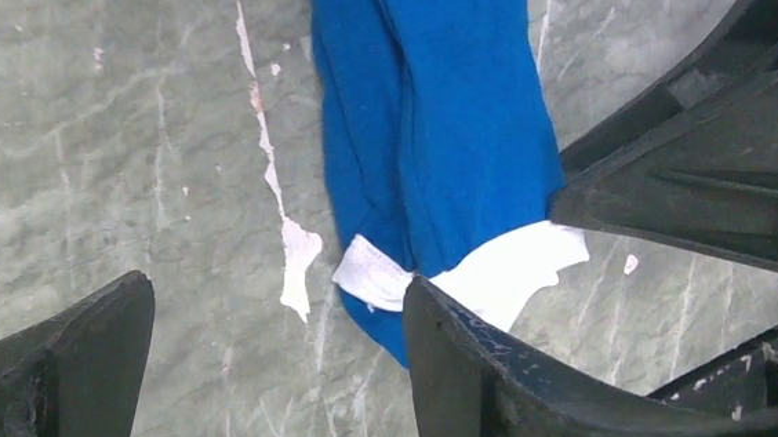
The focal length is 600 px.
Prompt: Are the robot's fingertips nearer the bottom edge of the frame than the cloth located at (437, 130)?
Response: yes

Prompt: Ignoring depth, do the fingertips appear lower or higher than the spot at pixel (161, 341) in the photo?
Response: higher

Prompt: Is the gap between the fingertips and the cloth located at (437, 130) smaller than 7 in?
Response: yes

